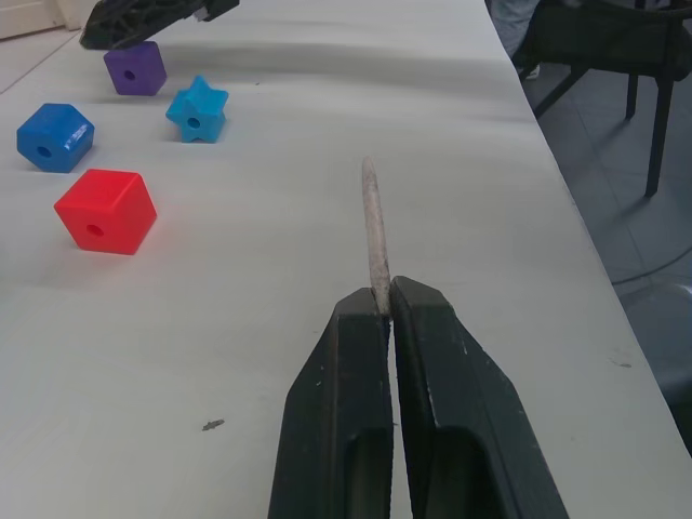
Input: For the log: distance between the spot at (437,162) and the spot at (190,497)?
A. 12.4 centimetres
B. 21.1 centimetres
Output: B
Input: i need the depth for the spot at (76,15)
A. 38.4 centimetres
B. 11.5 centimetres
C. 21.0 centimetres
Output: A
Input: how far apart the spot at (76,15) and the spot at (521,313)
A. 45.1 centimetres
B. 87.3 centimetres
Output: A
